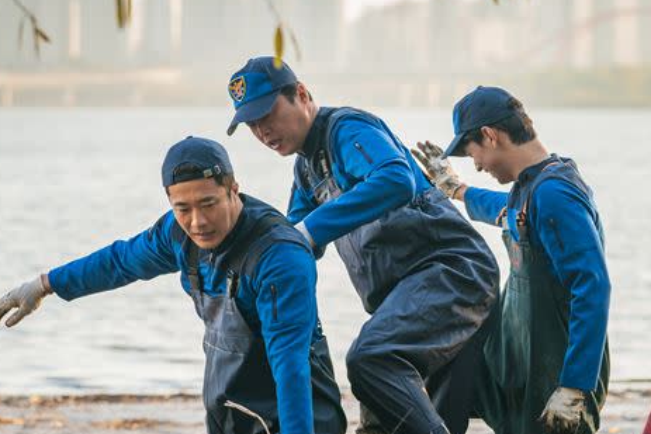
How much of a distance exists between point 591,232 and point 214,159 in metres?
1.44

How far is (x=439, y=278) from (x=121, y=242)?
120 centimetres

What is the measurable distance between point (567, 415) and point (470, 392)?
1.31m

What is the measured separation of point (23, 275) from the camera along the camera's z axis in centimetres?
5678

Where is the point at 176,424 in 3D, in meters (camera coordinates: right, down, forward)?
(-0.91, 1.28, 19.16)

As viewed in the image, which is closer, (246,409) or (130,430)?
(246,409)

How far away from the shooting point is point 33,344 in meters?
32.5

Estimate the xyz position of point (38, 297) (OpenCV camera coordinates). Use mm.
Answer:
(-1059, 296, 11553)

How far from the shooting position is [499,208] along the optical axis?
12.6m

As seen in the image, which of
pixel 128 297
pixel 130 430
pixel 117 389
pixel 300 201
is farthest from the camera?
pixel 128 297

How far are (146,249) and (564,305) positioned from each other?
1.59 meters

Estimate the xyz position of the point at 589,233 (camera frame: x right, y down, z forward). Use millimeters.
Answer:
(945, 60, 11162)

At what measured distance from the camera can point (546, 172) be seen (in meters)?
11.5

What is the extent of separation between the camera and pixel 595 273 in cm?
1105

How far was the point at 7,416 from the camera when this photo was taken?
1994 cm

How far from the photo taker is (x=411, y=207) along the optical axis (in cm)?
1202

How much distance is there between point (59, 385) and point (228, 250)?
1542 centimetres

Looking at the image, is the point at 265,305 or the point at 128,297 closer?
the point at 265,305

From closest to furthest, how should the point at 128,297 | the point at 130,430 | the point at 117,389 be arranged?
the point at 130,430, the point at 117,389, the point at 128,297

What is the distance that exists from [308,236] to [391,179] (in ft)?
1.44

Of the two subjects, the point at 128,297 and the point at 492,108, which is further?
the point at 128,297

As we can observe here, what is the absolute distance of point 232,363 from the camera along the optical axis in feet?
36.4

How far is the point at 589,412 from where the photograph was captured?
37.8 feet
